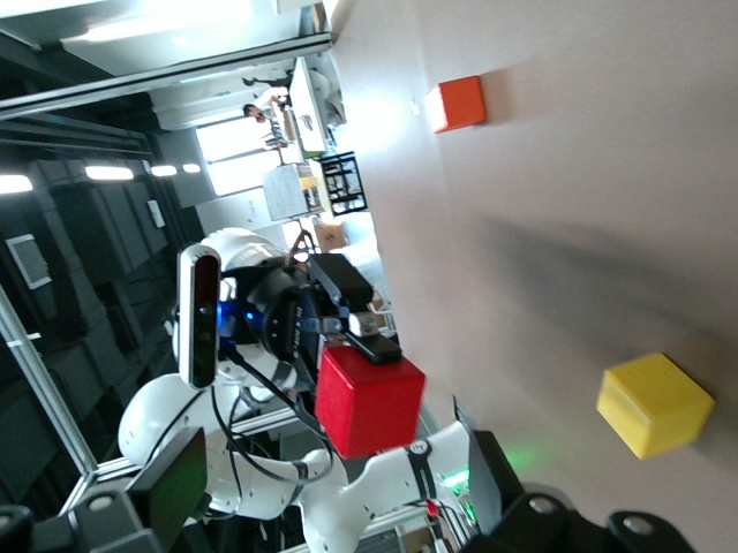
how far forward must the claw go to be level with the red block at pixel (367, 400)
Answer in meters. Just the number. 0.054
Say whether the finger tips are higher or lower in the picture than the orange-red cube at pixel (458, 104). lower
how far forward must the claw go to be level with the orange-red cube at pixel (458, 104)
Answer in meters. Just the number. 0.367
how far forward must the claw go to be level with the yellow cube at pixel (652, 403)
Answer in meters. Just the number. 0.135
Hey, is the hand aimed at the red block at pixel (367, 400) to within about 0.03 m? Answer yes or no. yes
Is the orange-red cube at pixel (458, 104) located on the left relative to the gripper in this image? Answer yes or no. no
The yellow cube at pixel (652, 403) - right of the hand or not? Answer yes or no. yes
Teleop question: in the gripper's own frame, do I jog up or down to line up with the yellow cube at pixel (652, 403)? down
